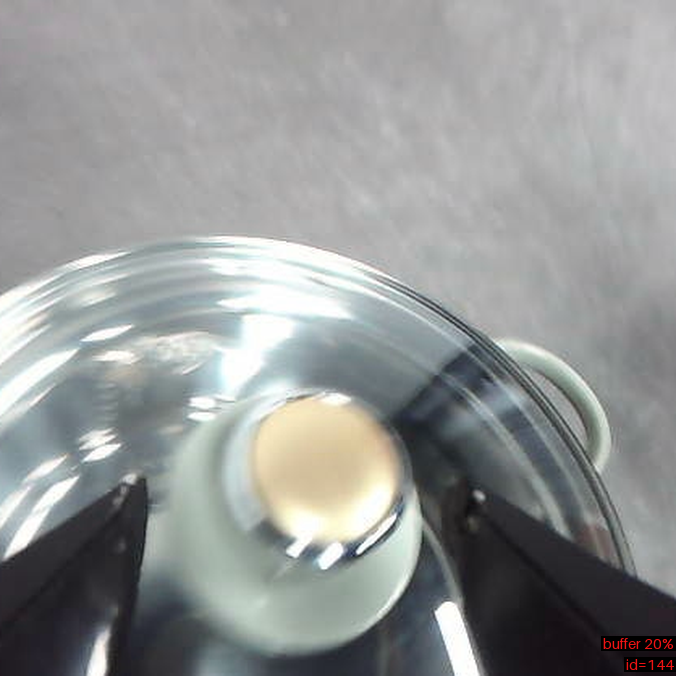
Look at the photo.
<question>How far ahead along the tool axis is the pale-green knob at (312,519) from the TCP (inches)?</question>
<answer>1.3 in.</answer>
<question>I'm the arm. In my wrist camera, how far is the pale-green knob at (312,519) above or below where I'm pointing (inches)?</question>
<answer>Down by 1.1 in.</answer>
